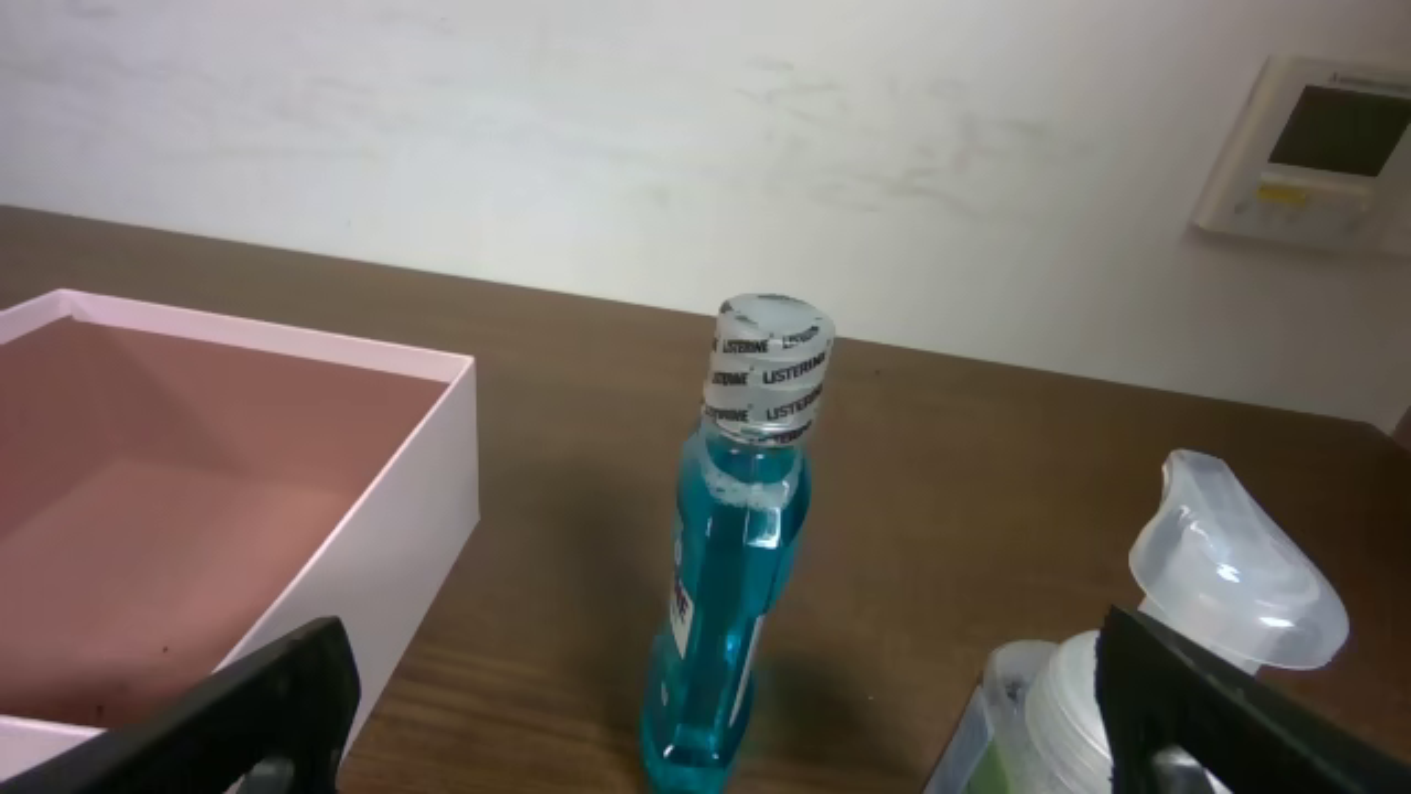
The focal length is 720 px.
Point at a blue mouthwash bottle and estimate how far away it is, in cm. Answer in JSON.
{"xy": [739, 576], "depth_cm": 19.4}
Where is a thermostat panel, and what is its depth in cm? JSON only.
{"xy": [1330, 144], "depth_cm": 51.2}
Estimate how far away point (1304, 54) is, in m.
0.493
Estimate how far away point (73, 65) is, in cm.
57.5
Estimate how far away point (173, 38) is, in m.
0.557
